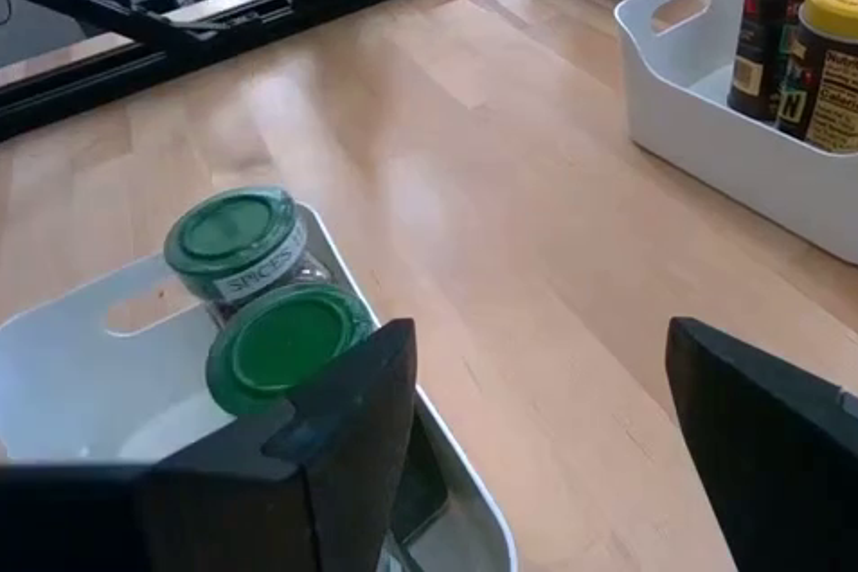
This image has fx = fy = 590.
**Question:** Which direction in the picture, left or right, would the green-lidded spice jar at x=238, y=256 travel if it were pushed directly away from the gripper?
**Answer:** left

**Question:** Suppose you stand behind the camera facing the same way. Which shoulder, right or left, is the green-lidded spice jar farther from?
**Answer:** right

